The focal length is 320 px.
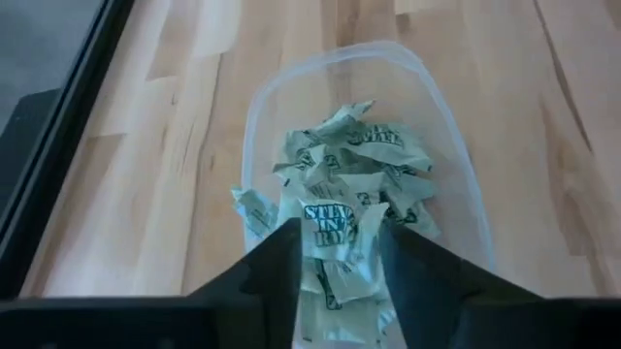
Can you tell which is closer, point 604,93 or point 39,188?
point 604,93

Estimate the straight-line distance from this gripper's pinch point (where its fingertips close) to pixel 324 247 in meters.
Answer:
0.02

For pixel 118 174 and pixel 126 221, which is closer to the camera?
pixel 126 221

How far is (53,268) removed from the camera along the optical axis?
8.70 inches

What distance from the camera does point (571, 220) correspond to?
0.15 meters

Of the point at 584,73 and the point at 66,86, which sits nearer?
the point at 584,73

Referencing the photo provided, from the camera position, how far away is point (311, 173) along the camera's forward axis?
0.13m

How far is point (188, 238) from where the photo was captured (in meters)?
0.20

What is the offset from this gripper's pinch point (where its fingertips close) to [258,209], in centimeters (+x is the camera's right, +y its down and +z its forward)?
(-3.2, -0.6, 1.7)

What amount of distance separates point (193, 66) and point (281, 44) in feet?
0.27

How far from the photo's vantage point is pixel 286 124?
21.5 centimetres

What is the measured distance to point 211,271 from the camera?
18.7 cm

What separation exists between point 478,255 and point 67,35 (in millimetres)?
2718

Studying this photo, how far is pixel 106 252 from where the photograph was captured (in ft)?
0.70

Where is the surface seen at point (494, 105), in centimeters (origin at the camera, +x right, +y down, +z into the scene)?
(10.4, -4.2, 18.0)

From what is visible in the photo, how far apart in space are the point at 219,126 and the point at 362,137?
0.12 meters

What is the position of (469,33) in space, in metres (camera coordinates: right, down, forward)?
(0.102, -0.095, 0.204)

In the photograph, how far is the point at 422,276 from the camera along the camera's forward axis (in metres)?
0.07

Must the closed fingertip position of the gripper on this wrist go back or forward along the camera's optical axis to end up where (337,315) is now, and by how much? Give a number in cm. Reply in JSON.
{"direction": "forward", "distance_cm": 2.0}

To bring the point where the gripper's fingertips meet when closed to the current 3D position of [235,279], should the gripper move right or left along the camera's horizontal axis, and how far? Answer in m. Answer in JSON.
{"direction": "left", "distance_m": 0.026}

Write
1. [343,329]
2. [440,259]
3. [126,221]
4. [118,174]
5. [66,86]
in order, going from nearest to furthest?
[440,259], [343,329], [126,221], [118,174], [66,86]

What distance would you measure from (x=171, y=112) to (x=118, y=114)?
57 mm

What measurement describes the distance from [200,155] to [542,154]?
0.21 metres

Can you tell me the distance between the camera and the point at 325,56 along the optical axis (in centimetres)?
23.1

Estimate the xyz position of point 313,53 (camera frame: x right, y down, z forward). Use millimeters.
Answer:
(0, -93, 236)

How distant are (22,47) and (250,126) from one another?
2.85 metres

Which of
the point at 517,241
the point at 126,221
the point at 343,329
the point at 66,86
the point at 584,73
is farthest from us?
the point at 66,86
